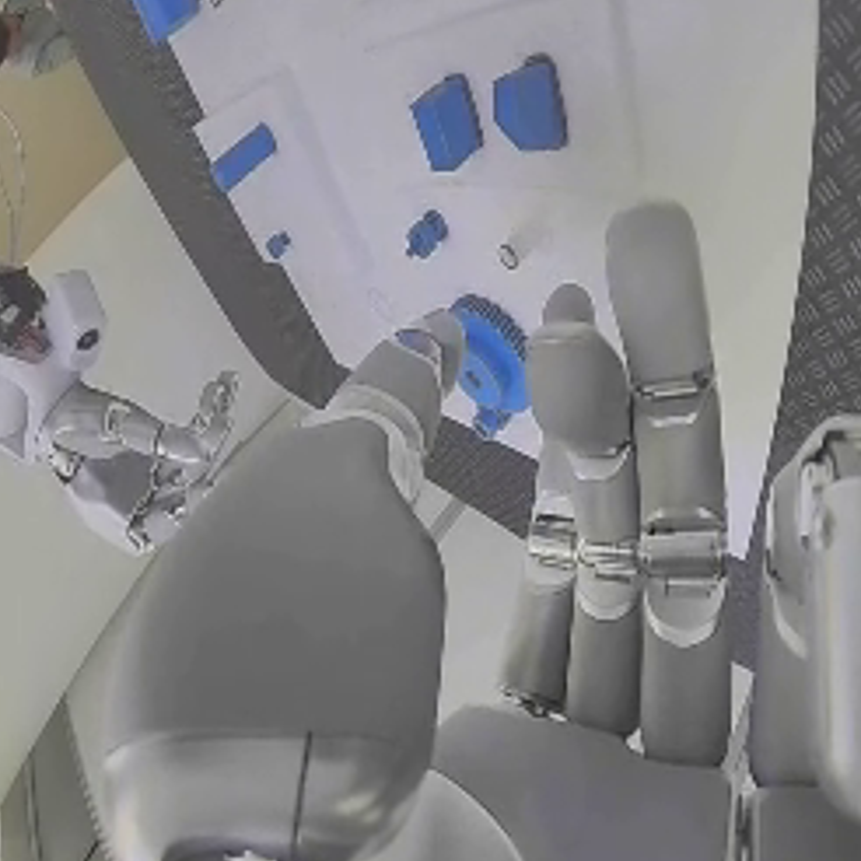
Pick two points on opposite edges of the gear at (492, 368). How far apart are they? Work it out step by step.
Real span ≈ 7.1 cm
Edge pixels: (486, 300), (498, 433)
Span in the image = √((498 - 486)² + (433 - 300)²) = 134 px
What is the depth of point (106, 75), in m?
0.37
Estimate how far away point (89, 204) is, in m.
0.86
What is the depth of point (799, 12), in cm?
7.8
